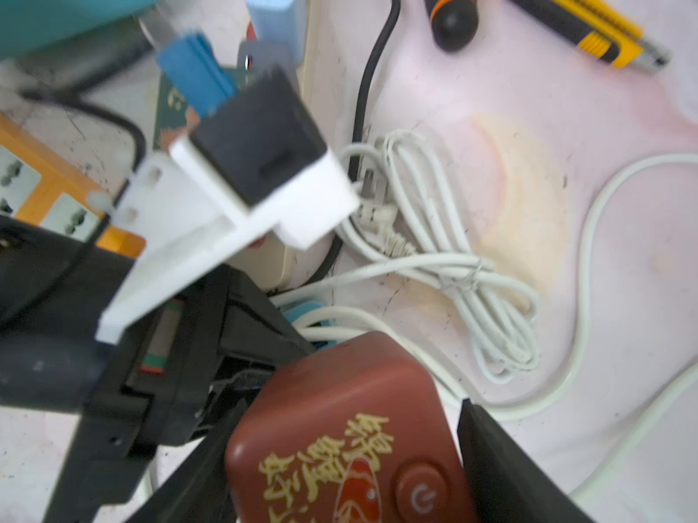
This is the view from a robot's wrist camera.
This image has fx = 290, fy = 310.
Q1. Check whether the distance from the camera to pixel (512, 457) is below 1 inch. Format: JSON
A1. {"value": false}

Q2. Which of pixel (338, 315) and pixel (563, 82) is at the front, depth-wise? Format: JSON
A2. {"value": "pixel (338, 315)"}

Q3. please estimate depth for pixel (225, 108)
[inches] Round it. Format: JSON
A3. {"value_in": 3}

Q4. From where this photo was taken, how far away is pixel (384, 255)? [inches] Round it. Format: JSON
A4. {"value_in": 8}

